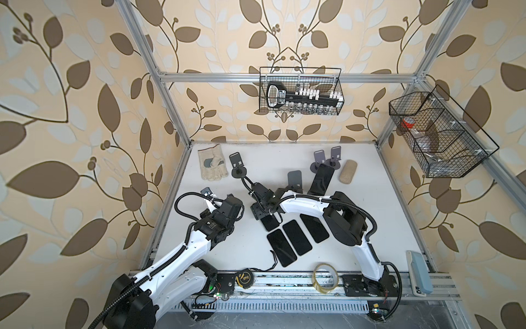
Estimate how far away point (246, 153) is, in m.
1.230
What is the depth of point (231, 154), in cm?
101.2
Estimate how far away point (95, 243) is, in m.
0.642
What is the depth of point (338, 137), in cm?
123.4
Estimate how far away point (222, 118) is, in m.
1.136
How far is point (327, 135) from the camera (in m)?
1.231
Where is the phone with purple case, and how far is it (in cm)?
(282, 248), 104.8 cm
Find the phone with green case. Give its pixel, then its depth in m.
(292, 229), 0.889 m
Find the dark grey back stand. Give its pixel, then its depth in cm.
(239, 170), 109.7 cm
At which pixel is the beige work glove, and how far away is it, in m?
(211, 160), 1.127 m
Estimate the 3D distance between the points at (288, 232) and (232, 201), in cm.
36.0
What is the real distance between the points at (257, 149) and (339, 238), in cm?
77.5
